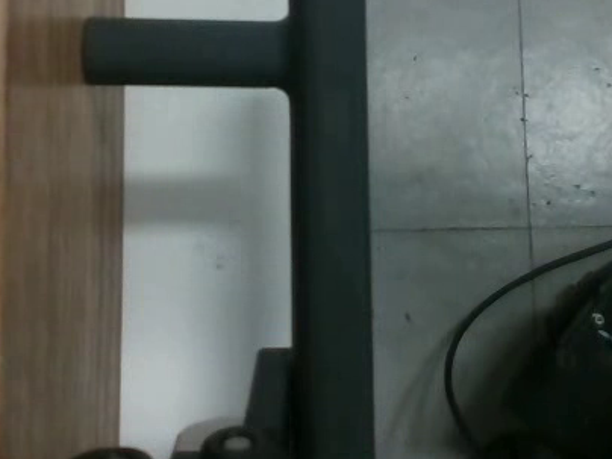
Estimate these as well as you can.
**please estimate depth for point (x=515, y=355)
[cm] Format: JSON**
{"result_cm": 81.6}

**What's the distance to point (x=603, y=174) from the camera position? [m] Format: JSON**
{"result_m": 0.841}

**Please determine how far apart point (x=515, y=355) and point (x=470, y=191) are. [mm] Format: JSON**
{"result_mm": 152}

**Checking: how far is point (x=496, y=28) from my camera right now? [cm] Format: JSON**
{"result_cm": 83.8}

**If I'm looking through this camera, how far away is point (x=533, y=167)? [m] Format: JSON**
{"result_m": 0.837}

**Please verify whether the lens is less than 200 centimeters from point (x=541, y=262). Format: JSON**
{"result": true}

